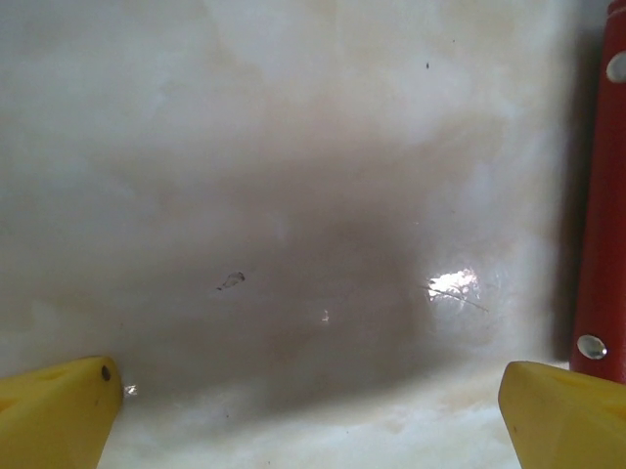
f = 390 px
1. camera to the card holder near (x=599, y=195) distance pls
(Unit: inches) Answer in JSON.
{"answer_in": 3.9}
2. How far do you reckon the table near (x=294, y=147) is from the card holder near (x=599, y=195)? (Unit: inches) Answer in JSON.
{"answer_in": 3.2}
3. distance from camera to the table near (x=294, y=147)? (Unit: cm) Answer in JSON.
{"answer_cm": 9.3}
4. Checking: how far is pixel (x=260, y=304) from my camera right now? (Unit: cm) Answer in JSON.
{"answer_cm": 9.8}
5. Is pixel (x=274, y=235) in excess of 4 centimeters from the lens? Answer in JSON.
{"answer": true}
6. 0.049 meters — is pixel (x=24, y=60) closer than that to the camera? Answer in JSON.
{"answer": false}
